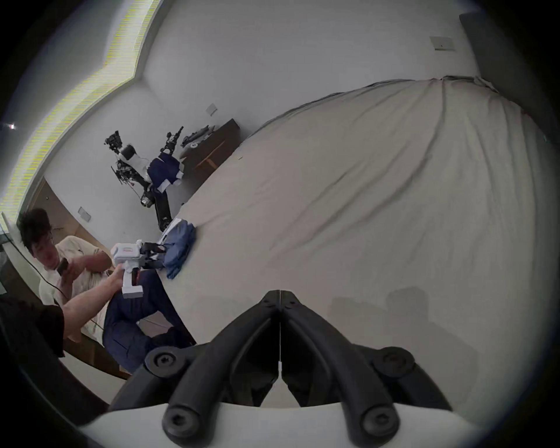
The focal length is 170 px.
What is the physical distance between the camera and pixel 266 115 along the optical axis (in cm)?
138.1

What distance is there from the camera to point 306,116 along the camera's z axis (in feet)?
2.752

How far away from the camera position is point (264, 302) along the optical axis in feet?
0.295

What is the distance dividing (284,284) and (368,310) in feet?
0.423

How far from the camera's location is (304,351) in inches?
2.45

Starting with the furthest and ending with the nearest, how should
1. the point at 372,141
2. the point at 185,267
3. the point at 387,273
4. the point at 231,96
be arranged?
1. the point at 231,96
2. the point at 185,267
3. the point at 372,141
4. the point at 387,273

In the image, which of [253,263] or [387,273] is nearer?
[387,273]

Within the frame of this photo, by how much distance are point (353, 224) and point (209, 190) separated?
83.0 centimetres

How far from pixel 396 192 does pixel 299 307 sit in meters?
0.255

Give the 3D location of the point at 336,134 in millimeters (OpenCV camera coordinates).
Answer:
(188, -298, 480)

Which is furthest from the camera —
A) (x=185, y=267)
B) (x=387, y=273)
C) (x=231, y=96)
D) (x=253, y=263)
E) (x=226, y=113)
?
(x=226, y=113)

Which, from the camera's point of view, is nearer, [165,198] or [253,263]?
[253,263]

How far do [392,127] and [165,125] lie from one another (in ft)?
8.587

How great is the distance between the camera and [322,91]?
972 mm

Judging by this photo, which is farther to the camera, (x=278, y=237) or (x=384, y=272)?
(x=278, y=237)

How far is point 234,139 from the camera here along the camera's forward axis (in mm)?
1637

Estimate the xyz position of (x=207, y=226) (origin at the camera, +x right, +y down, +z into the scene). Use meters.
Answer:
(-0.250, 0.008, 0.543)

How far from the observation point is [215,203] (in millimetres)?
657

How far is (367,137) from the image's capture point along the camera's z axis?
378mm

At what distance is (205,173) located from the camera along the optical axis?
155.3 centimetres

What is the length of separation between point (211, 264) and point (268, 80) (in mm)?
1472

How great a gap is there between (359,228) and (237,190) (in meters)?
0.483

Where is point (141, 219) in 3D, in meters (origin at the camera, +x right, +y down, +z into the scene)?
(-1.715, -0.059, 1.600)
